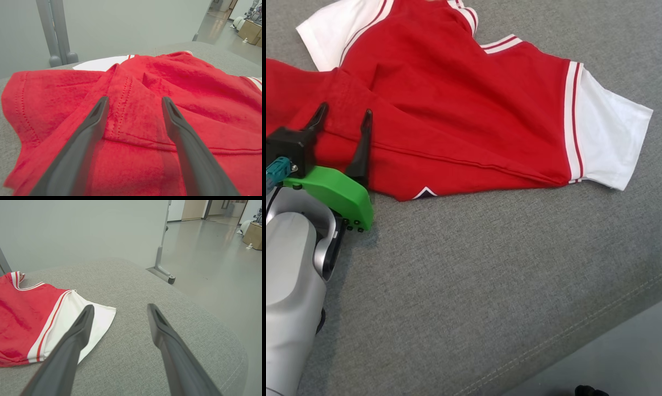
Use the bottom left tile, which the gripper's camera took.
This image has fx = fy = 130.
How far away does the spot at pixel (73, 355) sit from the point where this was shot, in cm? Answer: 6.7cm
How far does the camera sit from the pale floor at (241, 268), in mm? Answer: 1610mm
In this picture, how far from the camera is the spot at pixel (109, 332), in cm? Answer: 22.2cm
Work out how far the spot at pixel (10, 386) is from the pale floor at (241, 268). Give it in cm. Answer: 206.1cm
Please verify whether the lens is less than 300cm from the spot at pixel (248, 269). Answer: Yep
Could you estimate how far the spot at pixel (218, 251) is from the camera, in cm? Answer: 200.4cm
